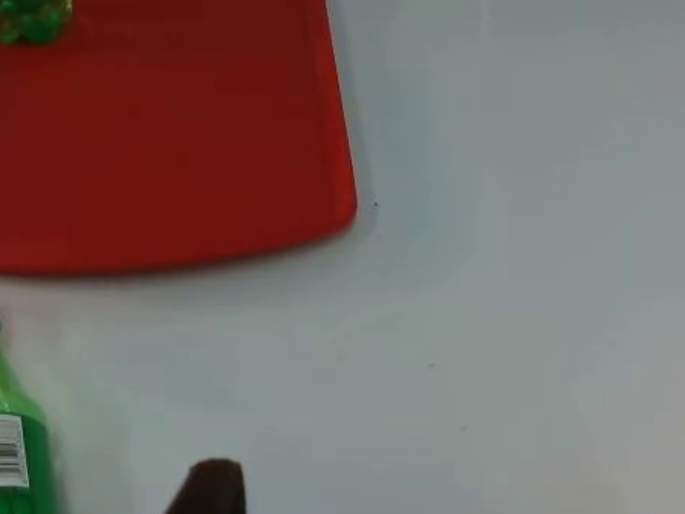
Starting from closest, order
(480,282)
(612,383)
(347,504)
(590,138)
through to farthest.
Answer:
(347,504)
(612,383)
(480,282)
(590,138)

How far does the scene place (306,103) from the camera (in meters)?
0.590

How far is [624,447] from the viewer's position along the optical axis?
437 mm

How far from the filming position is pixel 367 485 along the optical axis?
421mm

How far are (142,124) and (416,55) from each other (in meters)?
0.188

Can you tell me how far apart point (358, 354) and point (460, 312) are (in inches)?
2.34

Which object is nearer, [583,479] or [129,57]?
[583,479]

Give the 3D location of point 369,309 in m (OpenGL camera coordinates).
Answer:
(0.014, -0.028, -0.486)

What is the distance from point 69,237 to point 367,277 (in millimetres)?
167

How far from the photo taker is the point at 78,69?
61.0 cm

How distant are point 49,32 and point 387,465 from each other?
386mm

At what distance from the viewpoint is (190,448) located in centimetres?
43.0

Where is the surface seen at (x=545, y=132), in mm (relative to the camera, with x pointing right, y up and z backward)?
(123, 76, -578)

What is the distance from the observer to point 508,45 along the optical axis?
2.081 feet

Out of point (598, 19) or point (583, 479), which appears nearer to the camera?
point (583, 479)

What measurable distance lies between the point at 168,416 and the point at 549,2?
1.338 feet

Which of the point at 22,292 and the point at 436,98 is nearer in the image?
the point at 22,292

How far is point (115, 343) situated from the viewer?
469mm

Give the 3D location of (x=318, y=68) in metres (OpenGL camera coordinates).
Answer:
(-0.016, 0.123, -0.608)

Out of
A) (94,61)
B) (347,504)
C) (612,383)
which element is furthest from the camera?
(94,61)

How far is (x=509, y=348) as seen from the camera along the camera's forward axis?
47.2 cm

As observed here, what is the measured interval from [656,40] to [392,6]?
0.177 meters

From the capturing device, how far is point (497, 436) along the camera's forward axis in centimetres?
43.9
